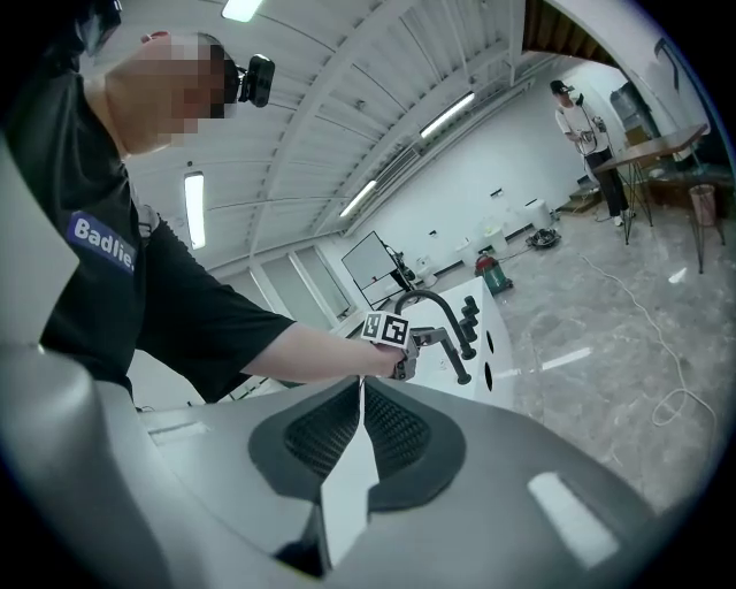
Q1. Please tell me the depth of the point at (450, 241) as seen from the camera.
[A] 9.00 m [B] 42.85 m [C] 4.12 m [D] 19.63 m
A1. C

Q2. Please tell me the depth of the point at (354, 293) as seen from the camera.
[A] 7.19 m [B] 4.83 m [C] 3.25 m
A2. B

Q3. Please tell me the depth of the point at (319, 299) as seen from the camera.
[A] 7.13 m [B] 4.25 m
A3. B

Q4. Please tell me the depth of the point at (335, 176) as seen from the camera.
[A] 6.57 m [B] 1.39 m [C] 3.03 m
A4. C

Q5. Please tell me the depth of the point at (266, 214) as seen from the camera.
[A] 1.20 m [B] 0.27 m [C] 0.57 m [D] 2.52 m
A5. D

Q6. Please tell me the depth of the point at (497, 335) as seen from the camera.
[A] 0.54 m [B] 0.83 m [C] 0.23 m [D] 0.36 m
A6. B

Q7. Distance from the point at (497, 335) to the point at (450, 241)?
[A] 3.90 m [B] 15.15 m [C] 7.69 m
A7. A

